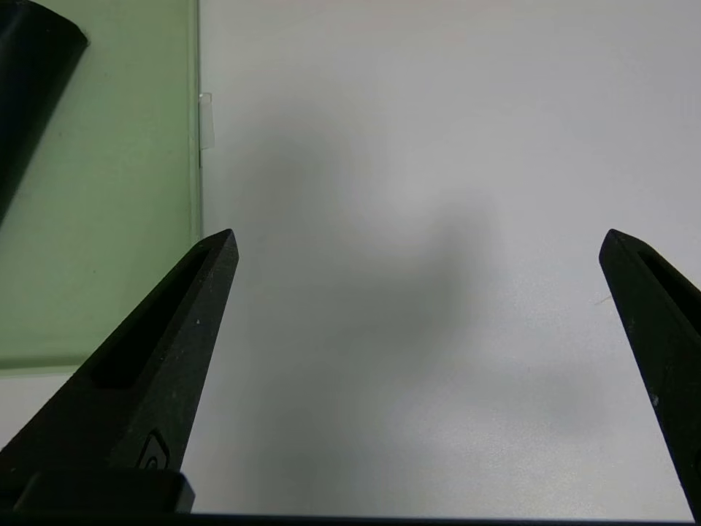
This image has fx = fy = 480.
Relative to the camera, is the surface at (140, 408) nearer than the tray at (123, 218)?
yes

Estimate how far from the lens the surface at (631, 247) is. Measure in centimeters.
9.7

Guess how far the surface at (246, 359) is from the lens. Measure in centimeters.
23.7

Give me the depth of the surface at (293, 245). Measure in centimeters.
24.2

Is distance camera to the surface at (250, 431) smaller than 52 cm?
yes

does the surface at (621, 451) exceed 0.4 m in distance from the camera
no

